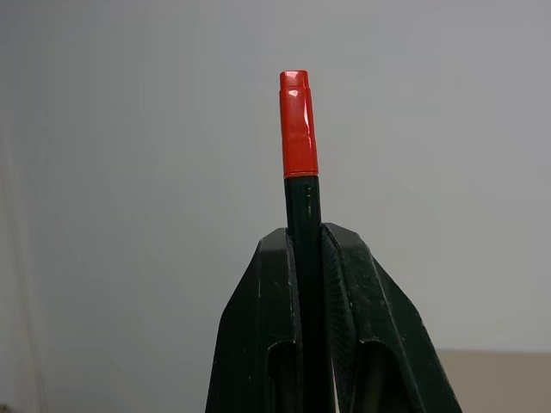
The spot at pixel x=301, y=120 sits 104 mm from the camera.
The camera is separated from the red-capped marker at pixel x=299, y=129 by 104 mm.
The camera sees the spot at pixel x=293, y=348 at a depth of 59 mm.
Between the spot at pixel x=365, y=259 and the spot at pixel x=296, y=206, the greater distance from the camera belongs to the spot at pixel x=296, y=206.
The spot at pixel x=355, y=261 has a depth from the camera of 73 mm.
